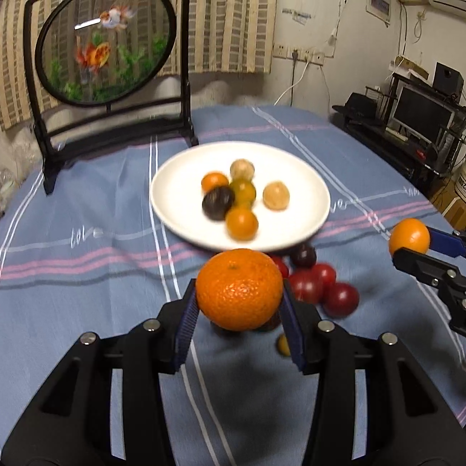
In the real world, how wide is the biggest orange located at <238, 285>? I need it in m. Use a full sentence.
Width-wise, the biggest orange located at <238, 285> comes in at 0.042m.
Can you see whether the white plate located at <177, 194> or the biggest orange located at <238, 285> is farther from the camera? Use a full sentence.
Of the white plate located at <177, 194> and the biggest orange located at <238, 285>, the camera is farther from the white plate.
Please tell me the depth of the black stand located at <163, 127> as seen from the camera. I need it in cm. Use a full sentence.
In this image, the depth of the black stand located at <163, 127> is roughly 43.2cm.
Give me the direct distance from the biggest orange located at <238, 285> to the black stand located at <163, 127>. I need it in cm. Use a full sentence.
The vector from the biggest orange located at <238, 285> to the black stand located at <163, 127> has a length of 45.0cm.
